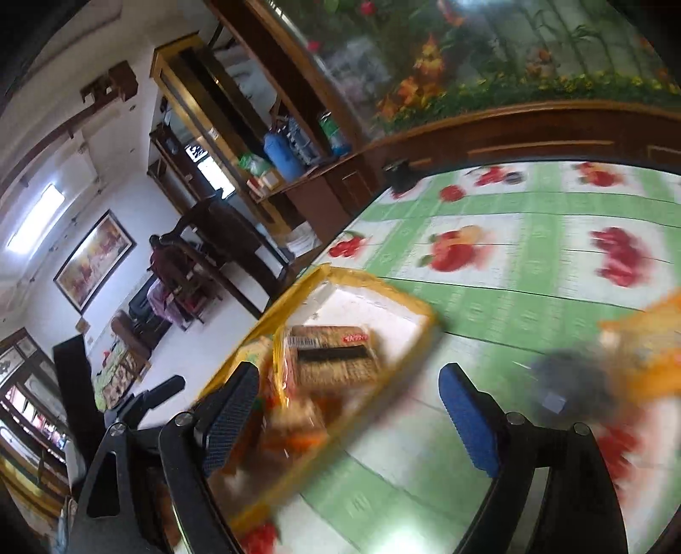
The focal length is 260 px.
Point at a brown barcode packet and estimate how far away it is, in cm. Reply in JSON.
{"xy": [330, 358], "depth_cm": 20.2}
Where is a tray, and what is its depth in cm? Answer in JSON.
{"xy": [330, 295], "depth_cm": 33.6}
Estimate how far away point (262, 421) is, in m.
0.192
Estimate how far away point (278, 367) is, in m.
0.202
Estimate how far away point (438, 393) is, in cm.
18.0
